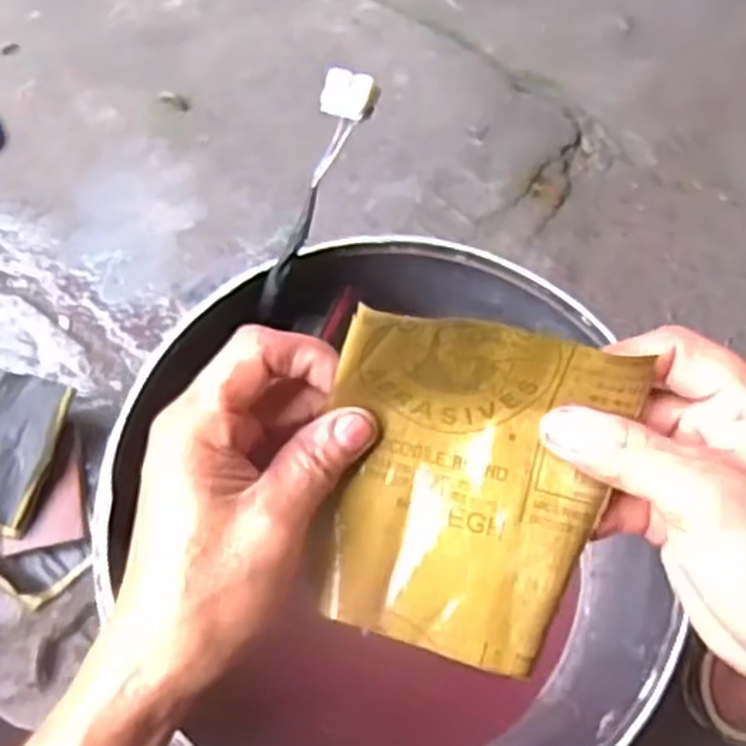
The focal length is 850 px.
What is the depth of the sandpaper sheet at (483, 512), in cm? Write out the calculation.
Edge pixels: (507, 323), (423, 648)
Real span ≈ 12.4 cm
Span in the image = √((507 − 423)² + (648 − 323)²) = 336 px
Depth = focal length × real span ÷ span in the image = 850 × 12.4 ÷ 336 = 31.4 cm
